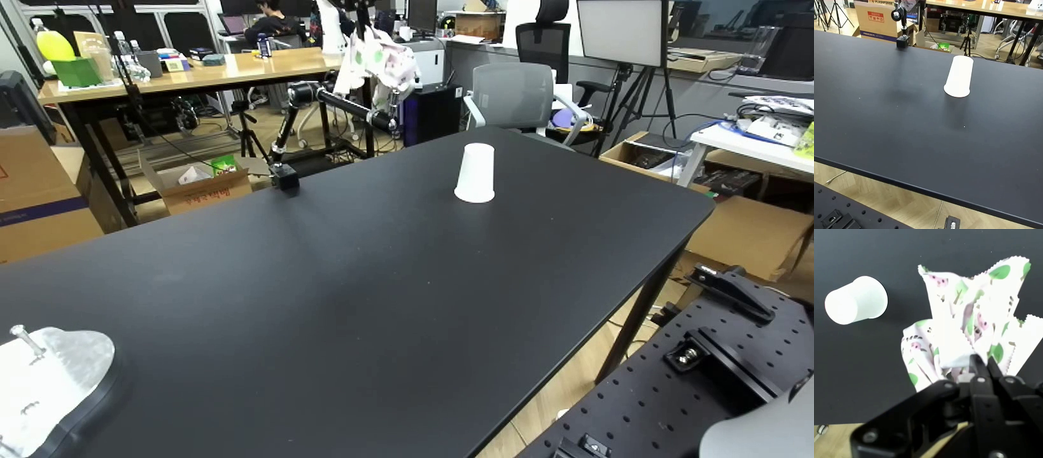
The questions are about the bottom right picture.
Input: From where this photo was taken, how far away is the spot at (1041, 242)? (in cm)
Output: Roughly 41.6 cm.
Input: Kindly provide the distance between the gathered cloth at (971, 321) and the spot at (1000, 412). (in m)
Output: About 0.089 m, straight-line.
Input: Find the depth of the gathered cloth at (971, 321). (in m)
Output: Looks like 0.170 m.
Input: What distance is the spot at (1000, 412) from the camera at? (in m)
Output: 0.093 m from the camera.
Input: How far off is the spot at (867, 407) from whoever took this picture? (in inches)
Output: Roughly 24.8 in.
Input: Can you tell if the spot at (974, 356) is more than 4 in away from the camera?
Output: yes
